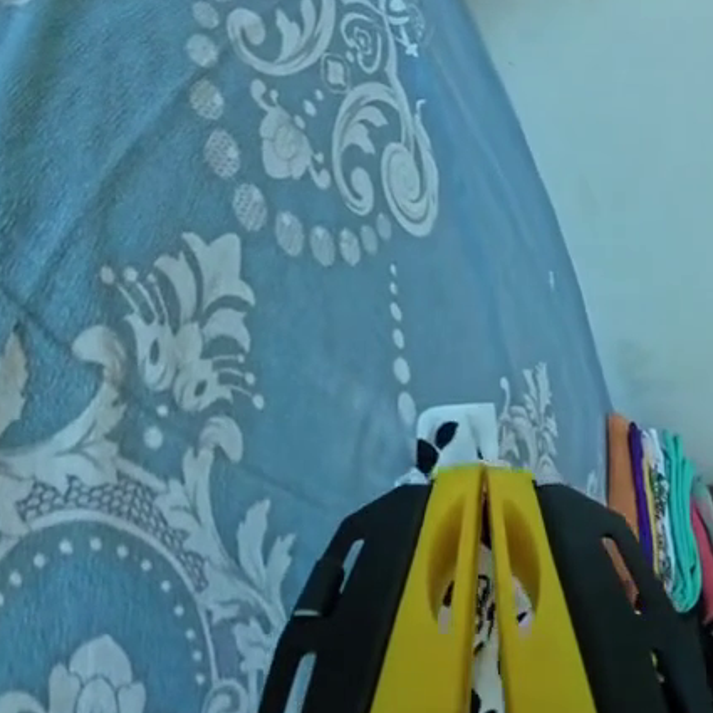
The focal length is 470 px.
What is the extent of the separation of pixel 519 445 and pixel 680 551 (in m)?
0.80

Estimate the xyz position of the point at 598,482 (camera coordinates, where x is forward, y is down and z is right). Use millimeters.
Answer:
(997, 286, 576)

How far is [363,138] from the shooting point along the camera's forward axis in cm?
38.7

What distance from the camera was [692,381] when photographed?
1.20m

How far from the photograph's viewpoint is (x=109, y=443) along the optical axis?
0.613 feet

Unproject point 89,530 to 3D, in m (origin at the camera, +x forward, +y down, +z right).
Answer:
(0.169, 0.061, -0.110)

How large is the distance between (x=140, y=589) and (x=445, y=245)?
40.9cm

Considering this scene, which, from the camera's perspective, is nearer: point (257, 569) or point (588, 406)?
point (257, 569)

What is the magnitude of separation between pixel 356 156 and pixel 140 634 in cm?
35.0

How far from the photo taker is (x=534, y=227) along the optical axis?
2.487 feet

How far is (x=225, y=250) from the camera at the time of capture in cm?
25.9

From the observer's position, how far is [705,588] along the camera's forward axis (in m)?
1.22

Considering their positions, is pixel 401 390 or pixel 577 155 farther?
pixel 577 155

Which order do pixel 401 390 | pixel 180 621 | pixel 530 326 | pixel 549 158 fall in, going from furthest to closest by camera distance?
pixel 549 158, pixel 530 326, pixel 401 390, pixel 180 621

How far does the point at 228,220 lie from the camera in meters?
0.26

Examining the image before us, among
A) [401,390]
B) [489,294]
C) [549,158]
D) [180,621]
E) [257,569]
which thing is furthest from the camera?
[549,158]

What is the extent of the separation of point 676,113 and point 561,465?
0.67 metres

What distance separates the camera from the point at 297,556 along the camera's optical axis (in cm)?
25.4

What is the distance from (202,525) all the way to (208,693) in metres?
0.08

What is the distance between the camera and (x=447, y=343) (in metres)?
0.45

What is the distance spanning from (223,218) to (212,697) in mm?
242

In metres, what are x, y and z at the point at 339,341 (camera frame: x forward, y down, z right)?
(0.325, -0.010, -0.011)

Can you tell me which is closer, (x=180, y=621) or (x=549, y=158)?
(x=180, y=621)
